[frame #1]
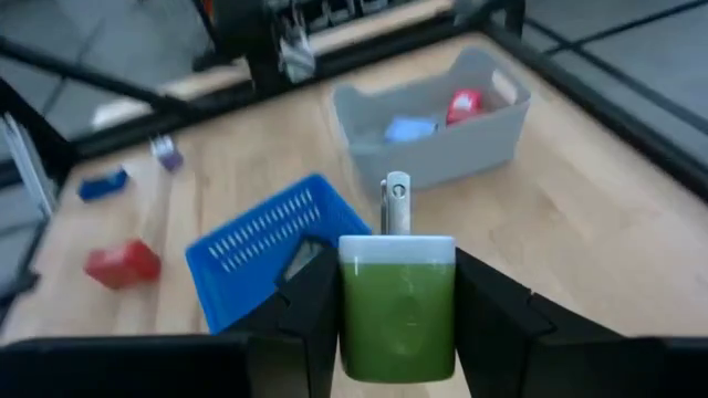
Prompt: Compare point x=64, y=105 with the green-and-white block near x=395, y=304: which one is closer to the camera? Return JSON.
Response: {"answer": "green-and-white block near x=395, y=304"}

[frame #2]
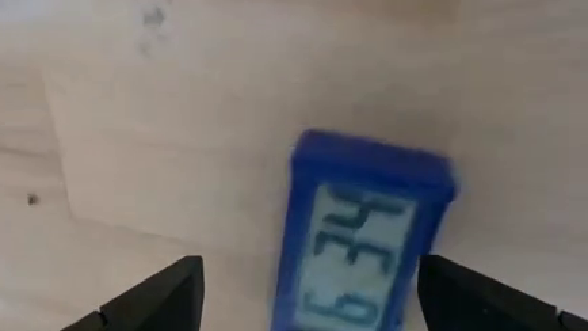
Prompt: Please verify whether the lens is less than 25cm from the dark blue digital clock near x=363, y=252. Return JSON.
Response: {"answer": true}

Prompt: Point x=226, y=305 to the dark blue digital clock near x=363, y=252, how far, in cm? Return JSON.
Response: {"answer_cm": 6.1}

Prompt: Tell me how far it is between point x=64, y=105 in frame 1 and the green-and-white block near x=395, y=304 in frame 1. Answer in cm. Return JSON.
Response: {"answer_cm": 365.5}

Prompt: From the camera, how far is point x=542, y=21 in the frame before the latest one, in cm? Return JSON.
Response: {"answer_cm": 224.0}

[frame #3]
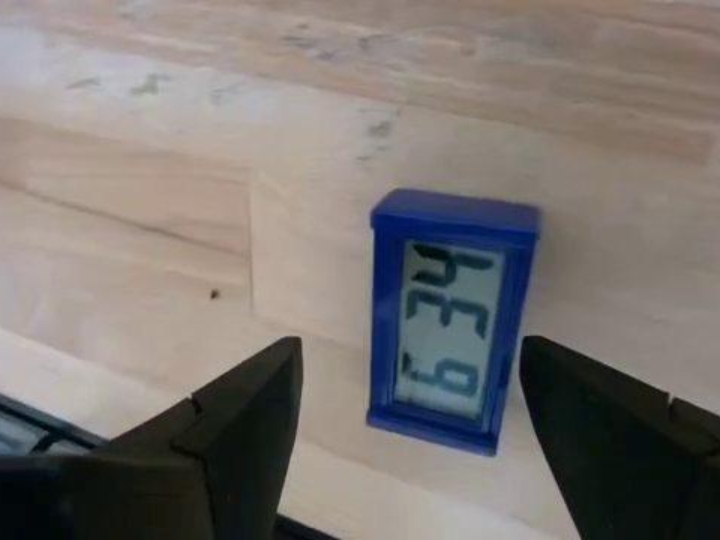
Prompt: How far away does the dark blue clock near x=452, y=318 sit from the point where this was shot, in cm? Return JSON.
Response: {"answer_cm": 10.6}

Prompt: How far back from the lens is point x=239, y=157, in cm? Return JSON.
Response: {"answer_cm": 12.9}

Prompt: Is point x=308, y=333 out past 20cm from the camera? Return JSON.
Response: {"answer": false}

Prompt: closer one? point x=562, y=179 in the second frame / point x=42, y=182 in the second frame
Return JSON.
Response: {"answer": "point x=562, y=179 in the second frame"}

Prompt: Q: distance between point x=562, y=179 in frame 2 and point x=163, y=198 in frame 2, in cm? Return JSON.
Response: {"answer_cm": 10.2}

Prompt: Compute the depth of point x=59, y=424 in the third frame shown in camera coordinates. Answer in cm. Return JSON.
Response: {"answer_cm": 23.4}

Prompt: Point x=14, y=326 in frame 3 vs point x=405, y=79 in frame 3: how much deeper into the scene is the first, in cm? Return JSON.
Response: {"answer_cm": 10.6}

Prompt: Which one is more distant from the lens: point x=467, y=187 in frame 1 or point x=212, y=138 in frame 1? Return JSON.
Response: {"answer": "point x=212, y=138 in frame 1"}

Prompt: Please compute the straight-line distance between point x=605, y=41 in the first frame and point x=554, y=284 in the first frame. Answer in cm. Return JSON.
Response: {"answer_cm": 226.5}

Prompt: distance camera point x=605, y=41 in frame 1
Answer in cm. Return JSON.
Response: {"answer_cm": 195.4}

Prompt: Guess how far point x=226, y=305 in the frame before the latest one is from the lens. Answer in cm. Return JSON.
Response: {"answer_cm": 14.0}

